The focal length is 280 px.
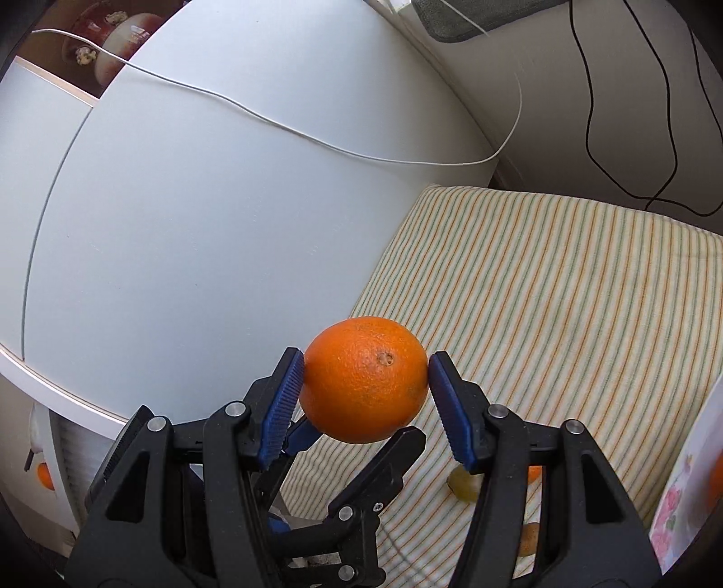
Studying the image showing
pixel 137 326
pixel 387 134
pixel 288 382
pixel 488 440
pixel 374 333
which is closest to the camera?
pixel 488 440

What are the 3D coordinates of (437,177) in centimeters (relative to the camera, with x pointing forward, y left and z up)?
(37.6, -11.0, 15.7)

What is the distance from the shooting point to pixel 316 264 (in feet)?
1.060

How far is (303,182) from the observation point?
0.935 ft

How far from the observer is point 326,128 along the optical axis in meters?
0.277

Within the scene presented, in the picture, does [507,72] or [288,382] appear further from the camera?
[507,72]

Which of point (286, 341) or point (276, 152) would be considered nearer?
point (276, 152)

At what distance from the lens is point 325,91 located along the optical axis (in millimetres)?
261

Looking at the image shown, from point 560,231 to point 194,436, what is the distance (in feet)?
0.898

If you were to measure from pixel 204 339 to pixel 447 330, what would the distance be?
25.6cm

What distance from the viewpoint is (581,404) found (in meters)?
0.132

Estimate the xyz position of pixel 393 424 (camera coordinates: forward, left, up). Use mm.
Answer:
(108, -14, -60)

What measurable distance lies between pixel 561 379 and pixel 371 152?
12.19 inches

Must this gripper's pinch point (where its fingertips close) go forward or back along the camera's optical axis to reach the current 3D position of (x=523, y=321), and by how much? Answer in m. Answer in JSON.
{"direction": "forward", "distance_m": 0.064}

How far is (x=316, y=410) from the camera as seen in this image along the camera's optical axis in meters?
0.110

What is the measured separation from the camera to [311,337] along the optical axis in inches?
13.67

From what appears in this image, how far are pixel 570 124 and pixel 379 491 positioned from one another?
1.382ft

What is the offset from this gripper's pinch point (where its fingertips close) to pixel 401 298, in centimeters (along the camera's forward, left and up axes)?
(17.1, -4.2, 2.1)

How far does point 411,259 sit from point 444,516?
10.40 inches

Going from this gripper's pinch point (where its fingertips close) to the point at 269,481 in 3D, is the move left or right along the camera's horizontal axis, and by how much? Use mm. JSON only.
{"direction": "left", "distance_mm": 63}

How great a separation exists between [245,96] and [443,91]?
0.955ft

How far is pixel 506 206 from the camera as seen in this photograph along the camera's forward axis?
0.245m

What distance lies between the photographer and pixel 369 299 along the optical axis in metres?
0.337

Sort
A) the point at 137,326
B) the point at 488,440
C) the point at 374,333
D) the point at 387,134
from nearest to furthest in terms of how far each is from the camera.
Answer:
1. the point at 488,440
2. the point at 374,333
3. the point at 137,326
4. the point at 387,134

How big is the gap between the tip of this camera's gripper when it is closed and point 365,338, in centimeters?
2.0

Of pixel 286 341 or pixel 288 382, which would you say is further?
pixel 286 341

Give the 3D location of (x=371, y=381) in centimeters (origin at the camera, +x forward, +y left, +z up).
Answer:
(10.5, -0.4, -3.8)
